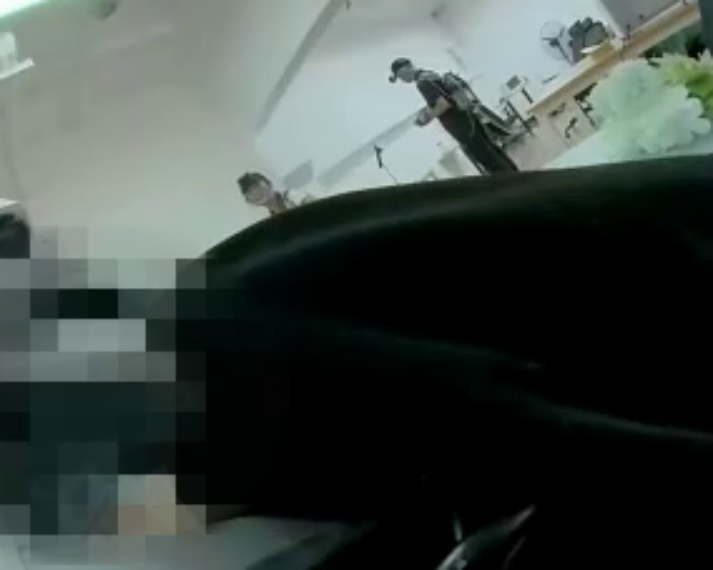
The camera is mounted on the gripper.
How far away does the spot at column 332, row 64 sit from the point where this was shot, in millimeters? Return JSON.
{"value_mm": 4345}
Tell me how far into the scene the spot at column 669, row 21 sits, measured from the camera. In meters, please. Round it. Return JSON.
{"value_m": 1.04}
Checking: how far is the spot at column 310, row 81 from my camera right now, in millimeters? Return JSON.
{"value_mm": 4080}
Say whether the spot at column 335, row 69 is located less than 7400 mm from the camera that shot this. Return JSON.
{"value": true}
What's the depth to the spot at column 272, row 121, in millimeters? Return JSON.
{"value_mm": 3683}
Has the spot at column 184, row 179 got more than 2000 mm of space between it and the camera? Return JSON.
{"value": true}
